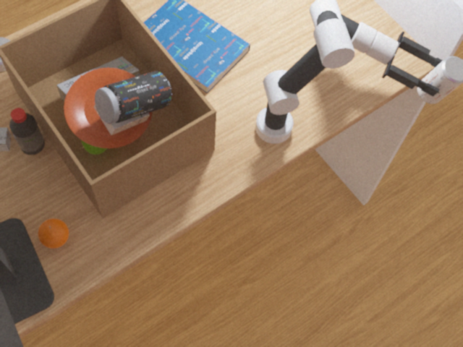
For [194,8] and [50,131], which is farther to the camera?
[194,8]

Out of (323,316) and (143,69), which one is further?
(323,316)

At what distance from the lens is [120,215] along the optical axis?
139.6 cm

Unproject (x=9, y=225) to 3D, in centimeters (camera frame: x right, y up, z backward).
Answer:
(-47.5, -11.2, -136.3)

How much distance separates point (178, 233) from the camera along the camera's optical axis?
1387mm

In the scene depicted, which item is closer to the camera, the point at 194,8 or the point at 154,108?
the point at 154,108

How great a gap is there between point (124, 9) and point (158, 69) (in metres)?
0.158

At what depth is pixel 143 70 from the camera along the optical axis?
5.139ft

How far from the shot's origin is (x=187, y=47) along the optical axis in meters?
1.575

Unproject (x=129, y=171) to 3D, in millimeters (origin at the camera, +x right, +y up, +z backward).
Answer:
(-208, 4, -1294)

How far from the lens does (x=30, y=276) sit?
1.316 metres

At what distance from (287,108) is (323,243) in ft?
3.444

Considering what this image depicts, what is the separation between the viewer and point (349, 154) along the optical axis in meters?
2.281

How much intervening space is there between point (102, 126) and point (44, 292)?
1.237ft

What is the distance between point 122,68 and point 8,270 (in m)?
0.536

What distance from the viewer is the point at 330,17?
135.5 centimetres

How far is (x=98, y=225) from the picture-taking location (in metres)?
1.383
